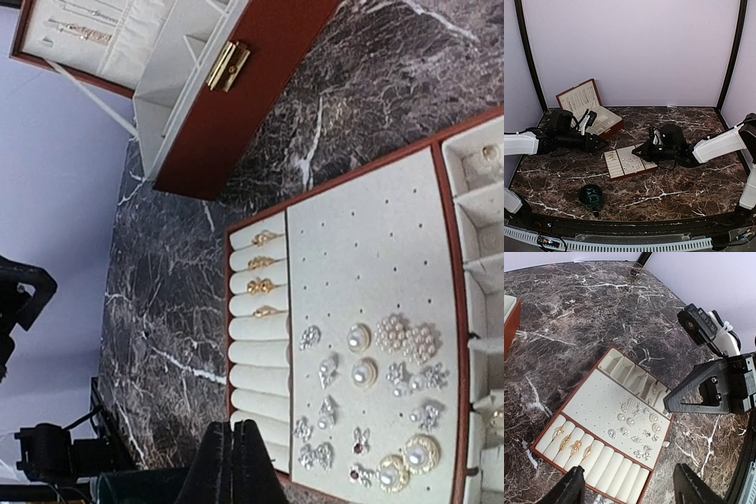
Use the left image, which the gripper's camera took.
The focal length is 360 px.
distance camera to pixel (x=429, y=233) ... 4.9 in.
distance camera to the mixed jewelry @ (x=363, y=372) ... 5.4 in.
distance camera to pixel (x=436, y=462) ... 4.1 in.
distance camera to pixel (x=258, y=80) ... 9.2 in.
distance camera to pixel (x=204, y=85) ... 8.9 in.
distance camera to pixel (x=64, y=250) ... 23.5 in.
